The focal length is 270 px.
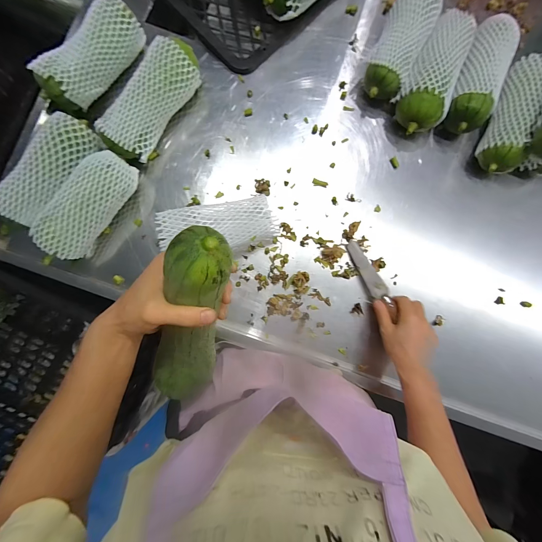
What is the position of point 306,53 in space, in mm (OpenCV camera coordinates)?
(68, -412, 517)

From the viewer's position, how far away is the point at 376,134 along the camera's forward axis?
19.78 inches

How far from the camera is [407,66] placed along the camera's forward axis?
45.8 cm

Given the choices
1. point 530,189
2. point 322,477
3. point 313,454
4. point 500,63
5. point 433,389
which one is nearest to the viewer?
point 322,477

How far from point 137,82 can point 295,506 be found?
562 millimetres

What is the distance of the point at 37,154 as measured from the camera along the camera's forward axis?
41.4cm

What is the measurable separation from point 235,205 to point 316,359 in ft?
0.97

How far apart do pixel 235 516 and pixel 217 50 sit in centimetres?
65.8

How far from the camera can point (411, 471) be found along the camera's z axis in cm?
22.7

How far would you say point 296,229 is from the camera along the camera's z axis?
49.1 centimetres

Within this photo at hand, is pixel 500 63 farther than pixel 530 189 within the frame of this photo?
No

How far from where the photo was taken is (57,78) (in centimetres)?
41.7

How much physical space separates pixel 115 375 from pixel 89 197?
282mm

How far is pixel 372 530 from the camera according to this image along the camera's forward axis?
17.0 centimetres

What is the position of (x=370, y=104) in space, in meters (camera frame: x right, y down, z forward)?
(0.187, -0.312, 0.510)

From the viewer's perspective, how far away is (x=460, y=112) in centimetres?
45.1

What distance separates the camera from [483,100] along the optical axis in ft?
1.44

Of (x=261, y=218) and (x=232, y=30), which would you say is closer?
(x=261, y=218)

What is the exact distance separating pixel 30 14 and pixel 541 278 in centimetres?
224.9

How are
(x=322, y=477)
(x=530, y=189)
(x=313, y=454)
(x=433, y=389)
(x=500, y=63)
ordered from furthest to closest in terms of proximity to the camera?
(x=530, y=189)
(x=500, y=63)
(x=433, y=389)
(x=313, y=454)
(x=322, y=477)

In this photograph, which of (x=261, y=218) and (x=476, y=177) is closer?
(x=261, y=218)

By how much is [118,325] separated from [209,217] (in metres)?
0.23

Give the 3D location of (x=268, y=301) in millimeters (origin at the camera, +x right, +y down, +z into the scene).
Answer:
(-5, 53, 476)
